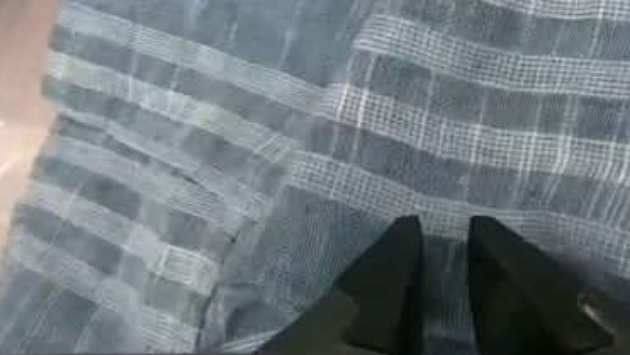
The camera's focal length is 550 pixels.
Question: I want to know how far the surface at (33, 53) is from the surface at (498, 72). [inches]
Answer: 7 inches

Question: I want to know how far the surface at (399, 225) is from the surface at (180, 24). [inches]
Answer: 3 inches

Question: I want to know how far the surface at (403, 61) is from the surface at (31, 199). [inches]
Answer: 5 inches

Question: Distance of the surface at (180, 24) from the lens? [inches]
Answer: 6 inches

